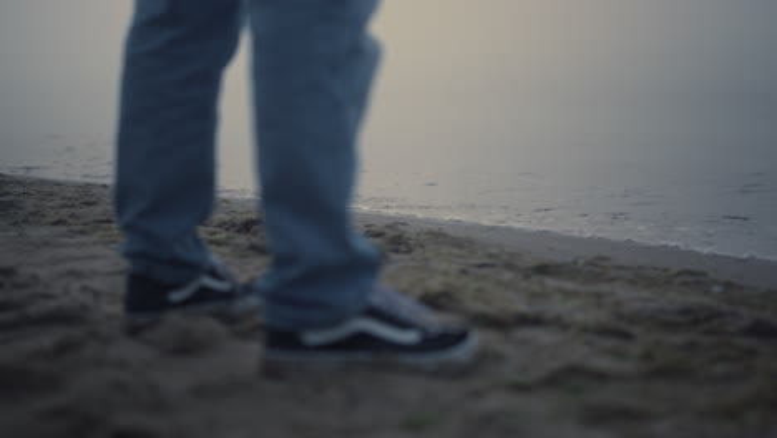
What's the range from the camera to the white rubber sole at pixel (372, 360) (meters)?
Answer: 1.501 m
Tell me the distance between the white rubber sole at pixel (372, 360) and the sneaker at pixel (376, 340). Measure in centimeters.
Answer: 2.7 cm
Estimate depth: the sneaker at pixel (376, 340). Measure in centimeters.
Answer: 150.0 cm
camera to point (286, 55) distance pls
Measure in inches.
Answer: 55.7 in
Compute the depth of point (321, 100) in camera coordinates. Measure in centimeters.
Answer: 142.2 cm
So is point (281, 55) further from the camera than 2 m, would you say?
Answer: No
